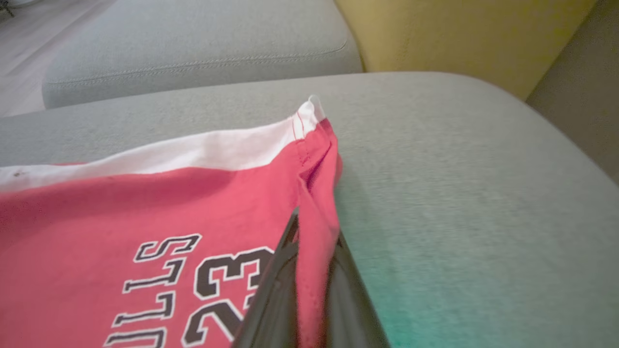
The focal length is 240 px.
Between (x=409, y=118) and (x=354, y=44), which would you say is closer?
(x=409, y=118)

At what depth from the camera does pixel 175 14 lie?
0.432m

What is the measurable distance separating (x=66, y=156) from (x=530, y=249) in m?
0.361

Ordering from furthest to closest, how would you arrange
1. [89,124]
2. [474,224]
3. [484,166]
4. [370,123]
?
[89,124] → [370,123] → [484,166] → [474,224]

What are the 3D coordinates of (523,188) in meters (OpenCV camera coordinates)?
(0.146, -0.003, 0.159)

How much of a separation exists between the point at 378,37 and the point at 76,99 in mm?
512

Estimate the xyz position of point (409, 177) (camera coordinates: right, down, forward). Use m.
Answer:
(0.069, -0.011, 0.165)

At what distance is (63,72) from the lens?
382mm

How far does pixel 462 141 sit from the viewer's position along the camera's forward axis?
191 mm

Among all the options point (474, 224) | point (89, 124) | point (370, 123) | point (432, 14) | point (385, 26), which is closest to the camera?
point (474, 224)

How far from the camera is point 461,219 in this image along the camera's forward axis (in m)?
0.142

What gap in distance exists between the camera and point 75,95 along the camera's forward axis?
0.373m

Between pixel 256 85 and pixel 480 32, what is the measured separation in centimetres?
31.6

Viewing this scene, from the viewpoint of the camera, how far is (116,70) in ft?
1.206

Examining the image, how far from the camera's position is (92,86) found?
1.209 ft

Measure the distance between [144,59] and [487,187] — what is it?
0.487m

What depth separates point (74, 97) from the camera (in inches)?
14.73

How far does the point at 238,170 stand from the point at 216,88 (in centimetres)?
16.9

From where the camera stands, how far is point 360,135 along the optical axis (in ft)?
0.648

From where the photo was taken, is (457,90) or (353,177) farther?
(457,90)

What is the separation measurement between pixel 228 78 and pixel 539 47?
47.5 cm

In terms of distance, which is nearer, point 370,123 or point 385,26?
point 370,123

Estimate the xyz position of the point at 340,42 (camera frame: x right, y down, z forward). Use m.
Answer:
(0.050, -0.250, 0.392)
